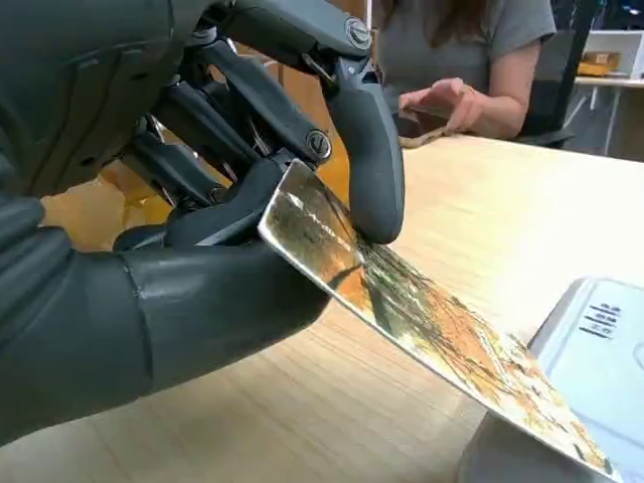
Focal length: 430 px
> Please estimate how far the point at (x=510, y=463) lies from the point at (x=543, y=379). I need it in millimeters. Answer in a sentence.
The distance separating the point at (x=510, y=463) and the point at (x=543, y=379) is roughly 29 mm.
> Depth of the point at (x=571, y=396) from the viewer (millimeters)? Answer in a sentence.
Seen from the camera, the point at (x=571, y=396) lies at a depth of 106 mm.
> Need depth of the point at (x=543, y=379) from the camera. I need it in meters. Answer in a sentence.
The distance between the lens and the point at (x=543, y=379) is 0.110 m.
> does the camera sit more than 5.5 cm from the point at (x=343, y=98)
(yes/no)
yes
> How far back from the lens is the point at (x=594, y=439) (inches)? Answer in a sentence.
The point at (x=594, y=439) sits 3.7 in from the camera.
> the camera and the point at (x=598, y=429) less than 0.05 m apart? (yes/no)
no
